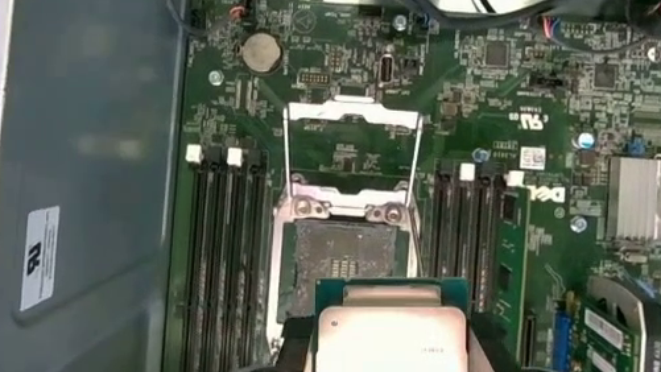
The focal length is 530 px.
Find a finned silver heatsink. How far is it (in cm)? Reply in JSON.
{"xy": [657, 194], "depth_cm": 26.3}
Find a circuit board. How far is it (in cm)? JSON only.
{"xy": [508, 102], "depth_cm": 27.5}
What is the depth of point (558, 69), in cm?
27.6
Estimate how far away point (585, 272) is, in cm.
27.1
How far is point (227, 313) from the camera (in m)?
0.268
